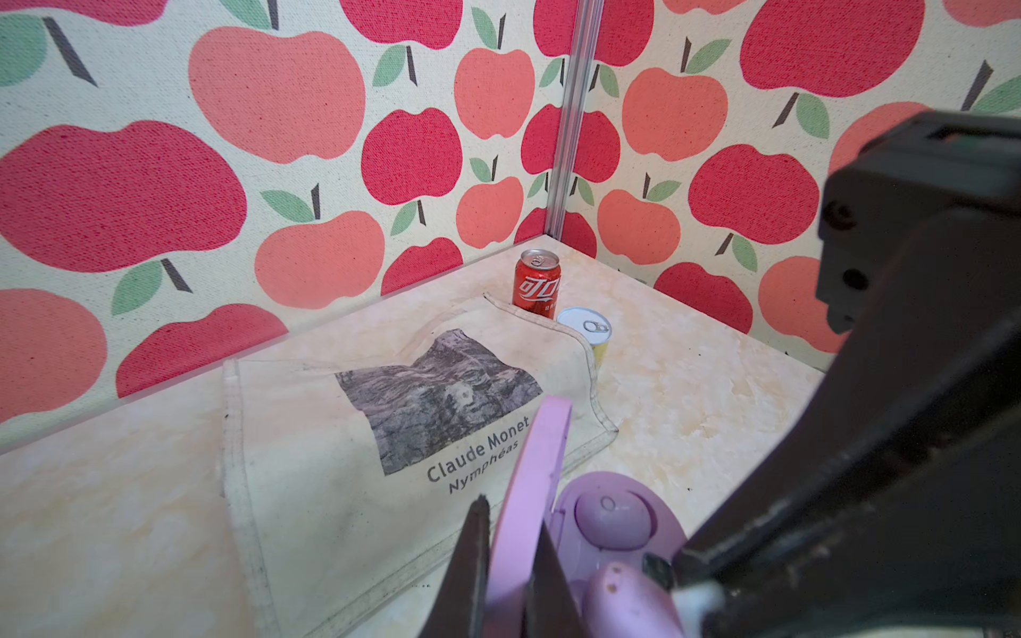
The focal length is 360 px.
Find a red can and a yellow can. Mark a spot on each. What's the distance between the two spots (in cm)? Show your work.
Red can: at (537, 283), depth ≈ 48.4 cm
Yellow can: at (586, 332), depth ≈ 46.7 cm
Offset in the image plane ≈ 8.7 cm
Depth offset = 48.4 − 46.7 = 1.7 cm
Total distance = √(offset in the image plane² + depth offset²) = √(8.7² + 1.7²) = 8.9 cm
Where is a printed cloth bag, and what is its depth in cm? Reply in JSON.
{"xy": [332, 443], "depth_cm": 27.3}
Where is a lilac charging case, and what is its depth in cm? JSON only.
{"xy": [662, 517], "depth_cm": 10.4}
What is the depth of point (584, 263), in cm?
75.5
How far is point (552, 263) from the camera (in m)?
0.486
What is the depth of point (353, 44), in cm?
45.5
